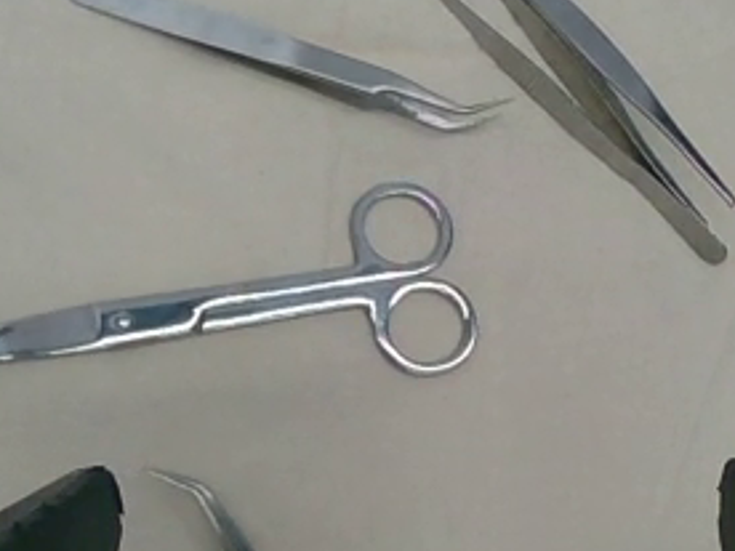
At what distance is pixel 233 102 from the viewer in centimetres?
27.8

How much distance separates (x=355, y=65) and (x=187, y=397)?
0.326 ft

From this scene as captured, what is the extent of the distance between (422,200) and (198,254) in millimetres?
61

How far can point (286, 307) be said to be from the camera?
26.5 centimetres

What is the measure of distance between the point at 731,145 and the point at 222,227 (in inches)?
6.24

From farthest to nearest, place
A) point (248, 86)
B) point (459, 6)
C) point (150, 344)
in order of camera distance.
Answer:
1. point (459, 6)
2. point (248, 86)
3. point (150, 344)

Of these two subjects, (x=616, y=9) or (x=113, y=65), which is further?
(x=616, y=9)

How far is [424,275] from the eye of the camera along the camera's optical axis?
0.277 metres

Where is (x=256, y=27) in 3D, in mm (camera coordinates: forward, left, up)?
(283, 29, 66)

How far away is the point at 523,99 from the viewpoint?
0.301m

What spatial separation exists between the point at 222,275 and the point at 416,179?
6.0 cm

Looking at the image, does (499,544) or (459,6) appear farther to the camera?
(459,6)

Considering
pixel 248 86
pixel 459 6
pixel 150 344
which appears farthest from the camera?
pixel 459 6

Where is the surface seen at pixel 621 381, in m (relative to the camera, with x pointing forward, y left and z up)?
(0.281, -0.070, -0.029)

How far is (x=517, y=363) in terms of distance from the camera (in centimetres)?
27.5

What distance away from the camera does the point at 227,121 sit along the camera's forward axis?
0.276m

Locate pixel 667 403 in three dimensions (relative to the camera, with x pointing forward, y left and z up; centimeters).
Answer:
(28.3, -8.4, -3.6)

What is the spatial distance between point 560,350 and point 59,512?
0.175 metres

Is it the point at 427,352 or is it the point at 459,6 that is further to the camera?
the point at 459,6

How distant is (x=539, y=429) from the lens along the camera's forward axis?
27.1 centimetres

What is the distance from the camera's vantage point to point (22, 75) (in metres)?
0.266

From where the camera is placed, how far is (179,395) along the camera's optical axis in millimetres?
252

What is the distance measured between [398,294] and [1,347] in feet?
0.315
